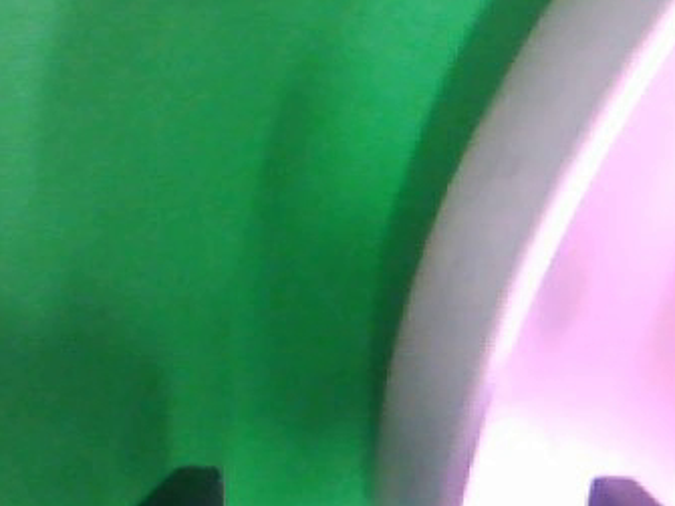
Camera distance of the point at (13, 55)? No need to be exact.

10 centimetres.

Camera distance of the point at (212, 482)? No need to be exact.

11 centimetres.

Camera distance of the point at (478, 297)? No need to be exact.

10 centimetres.

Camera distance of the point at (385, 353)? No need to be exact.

14 centimetres.

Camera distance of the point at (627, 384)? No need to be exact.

15 centimetres.

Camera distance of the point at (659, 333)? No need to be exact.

15 centimetres.

